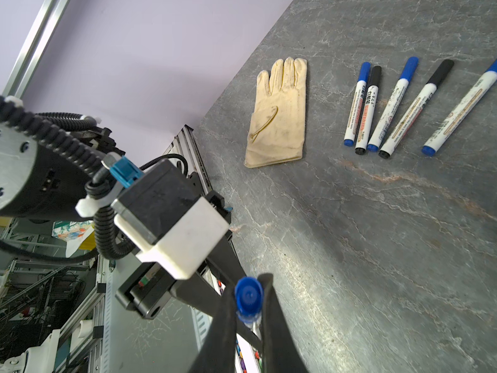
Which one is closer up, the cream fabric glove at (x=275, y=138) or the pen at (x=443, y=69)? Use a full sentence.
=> Measured from the camera, the closer of the cream fabric glove at (x=275, y=138) and the pen at (x=443, y=69) is the pen.
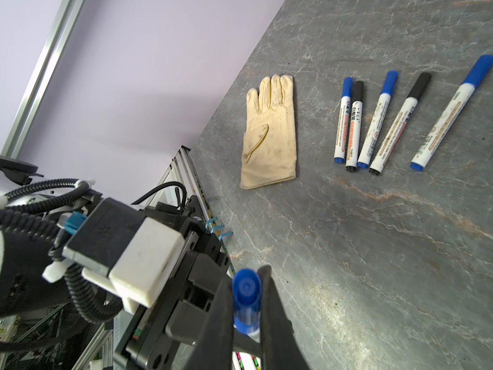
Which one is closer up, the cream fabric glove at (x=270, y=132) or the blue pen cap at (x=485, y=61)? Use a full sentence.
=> Measured from the camera, the closer of the cream fabric glove at (x=270, y=132) and the blue pen cap at (x=485, y=61) is the blue pen cap.
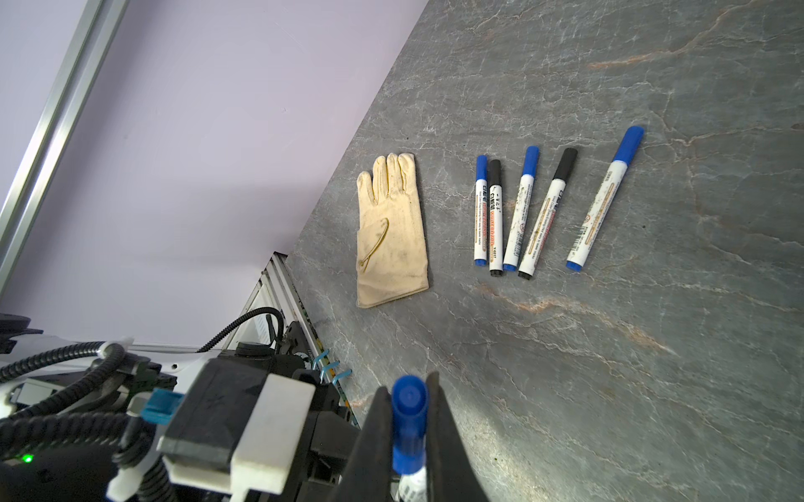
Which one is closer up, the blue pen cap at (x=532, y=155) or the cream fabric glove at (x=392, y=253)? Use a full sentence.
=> Measured from the camera, the closer of the blue pen cap at (x=532, y=155) and the cream fabric glove at (x=392, y=253) is the blue pen cap.
